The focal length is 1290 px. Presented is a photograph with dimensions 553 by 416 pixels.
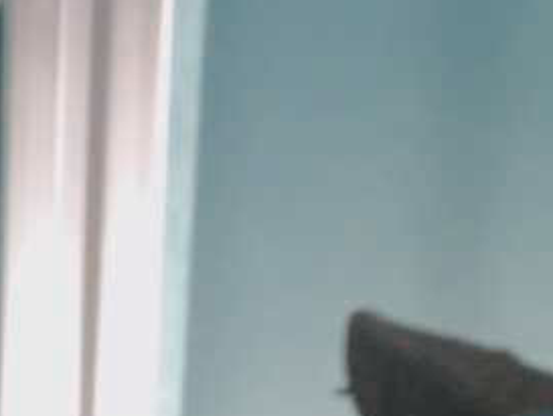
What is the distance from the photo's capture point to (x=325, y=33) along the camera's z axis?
271 millimetres

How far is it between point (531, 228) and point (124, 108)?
0.105 metres

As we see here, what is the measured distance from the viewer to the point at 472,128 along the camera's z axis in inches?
11.04

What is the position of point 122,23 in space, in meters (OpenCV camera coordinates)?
(-0.027, -0.032, 0.223)

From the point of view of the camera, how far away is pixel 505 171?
0.283 m

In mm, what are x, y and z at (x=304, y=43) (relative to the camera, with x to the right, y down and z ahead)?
(6, -34, 271)

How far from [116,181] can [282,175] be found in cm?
5.8

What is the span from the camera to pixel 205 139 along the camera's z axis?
0.905 ft

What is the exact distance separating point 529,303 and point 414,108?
52 mm

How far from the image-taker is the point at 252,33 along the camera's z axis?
0.270 meters

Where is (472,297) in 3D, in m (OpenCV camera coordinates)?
(0.043, 0.020, 0.289)

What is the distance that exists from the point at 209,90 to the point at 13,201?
6.2 cm

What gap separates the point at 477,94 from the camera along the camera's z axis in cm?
27.9

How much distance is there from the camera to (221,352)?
286mm

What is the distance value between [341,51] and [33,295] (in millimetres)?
86

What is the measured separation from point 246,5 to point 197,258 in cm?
5.5

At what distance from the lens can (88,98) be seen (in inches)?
8.91

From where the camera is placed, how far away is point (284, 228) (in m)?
0.280
